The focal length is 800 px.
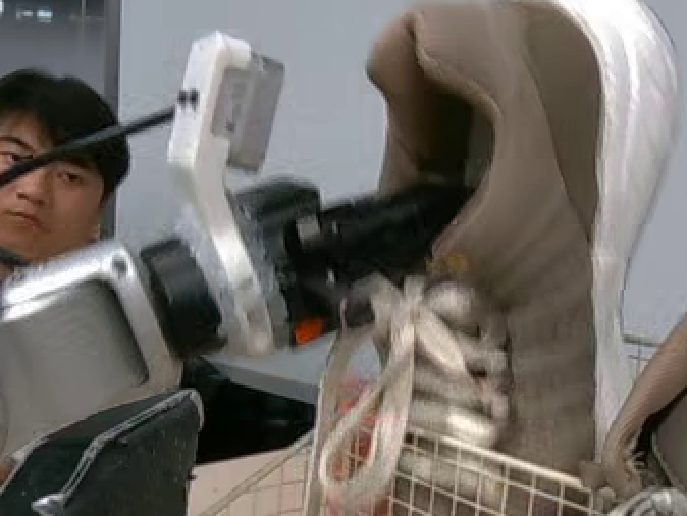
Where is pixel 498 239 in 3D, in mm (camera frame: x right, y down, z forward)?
(49, -5, 250)

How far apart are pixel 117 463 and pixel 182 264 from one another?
0.644ft

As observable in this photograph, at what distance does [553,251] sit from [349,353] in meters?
0.083

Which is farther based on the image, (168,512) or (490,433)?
(490,433)

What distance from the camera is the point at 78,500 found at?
70 mm

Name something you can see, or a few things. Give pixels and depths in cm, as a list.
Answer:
- tan shoe [526, 221]: 24.7 cm

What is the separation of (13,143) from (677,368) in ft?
2.865

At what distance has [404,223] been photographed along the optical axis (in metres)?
0.273

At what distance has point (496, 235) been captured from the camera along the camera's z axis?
0.817 feet

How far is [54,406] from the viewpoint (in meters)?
0.261

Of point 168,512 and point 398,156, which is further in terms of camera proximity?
point 398,156

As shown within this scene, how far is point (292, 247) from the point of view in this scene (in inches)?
10.68

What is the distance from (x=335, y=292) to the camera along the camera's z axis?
10.83 inches

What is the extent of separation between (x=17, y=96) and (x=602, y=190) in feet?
2.777

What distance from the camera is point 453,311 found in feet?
0.887

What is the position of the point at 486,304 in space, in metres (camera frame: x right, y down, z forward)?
(0.048, 0.016, 0.266)

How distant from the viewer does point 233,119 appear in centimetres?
25.7
